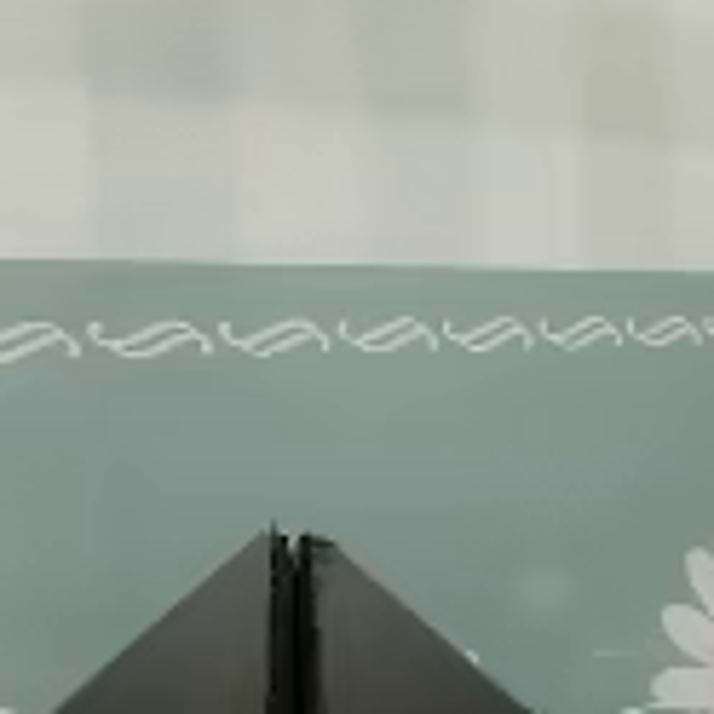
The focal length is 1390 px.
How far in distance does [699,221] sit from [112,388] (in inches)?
8.21

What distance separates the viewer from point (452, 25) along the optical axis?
1.265 ft

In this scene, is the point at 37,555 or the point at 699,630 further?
the point at 699,630

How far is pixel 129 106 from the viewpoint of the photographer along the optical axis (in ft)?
1.075

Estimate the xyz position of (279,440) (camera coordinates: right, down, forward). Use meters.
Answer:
(-0.020, 0.021, 0.347)

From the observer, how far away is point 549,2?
0.407m

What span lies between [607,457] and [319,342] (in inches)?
4.18

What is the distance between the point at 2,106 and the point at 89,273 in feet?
0.139

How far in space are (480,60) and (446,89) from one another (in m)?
0.016

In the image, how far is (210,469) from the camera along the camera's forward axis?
33.6cm

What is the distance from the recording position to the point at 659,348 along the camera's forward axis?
0.426 meters

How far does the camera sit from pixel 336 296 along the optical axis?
14.16 inches

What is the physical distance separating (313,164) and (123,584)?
117 millimetres

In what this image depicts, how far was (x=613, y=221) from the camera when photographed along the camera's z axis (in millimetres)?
418

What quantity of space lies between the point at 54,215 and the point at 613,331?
0.586 feet

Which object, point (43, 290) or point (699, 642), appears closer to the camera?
point (43, 290)

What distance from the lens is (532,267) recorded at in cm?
39.9

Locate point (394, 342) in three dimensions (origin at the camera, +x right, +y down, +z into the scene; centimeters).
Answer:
(1.0, -0.4, 36.9)

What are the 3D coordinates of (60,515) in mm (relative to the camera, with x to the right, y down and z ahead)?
(-67, 36, 313)

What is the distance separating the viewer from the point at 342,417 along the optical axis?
35.9 cm

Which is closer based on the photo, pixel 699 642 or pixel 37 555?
pixel 37 555
